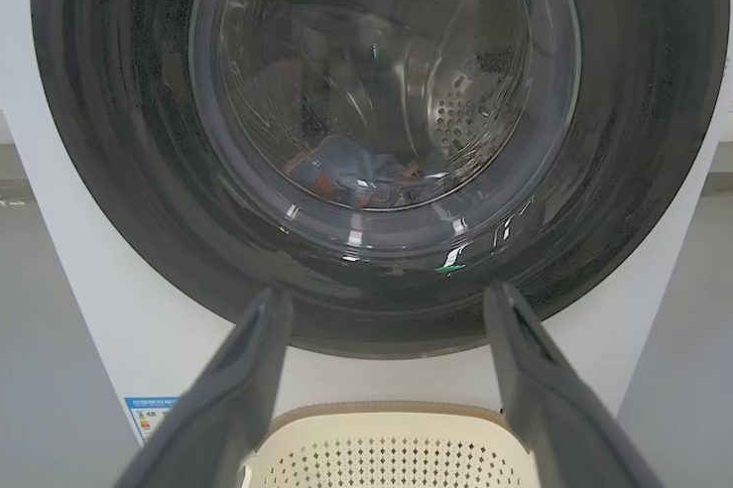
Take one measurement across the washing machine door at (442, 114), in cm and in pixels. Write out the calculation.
Real size ≈ 45.1 cm
Opposite edges: (53, 114), (711, 114)
Size in pixels = 711 - 53 = 658 px
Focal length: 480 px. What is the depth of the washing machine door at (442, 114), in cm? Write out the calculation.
Depth = focal length * real size / size in pixels = 480 * 45.1 / 658 = 32.9 cm
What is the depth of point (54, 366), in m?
0.70
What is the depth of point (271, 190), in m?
0.41
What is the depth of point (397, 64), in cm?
37.9
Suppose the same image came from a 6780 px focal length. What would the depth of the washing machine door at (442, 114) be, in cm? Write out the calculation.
Depth = focal length * real size / size in pixels = 6780 * 45.1 / 658 = 464.7 cm
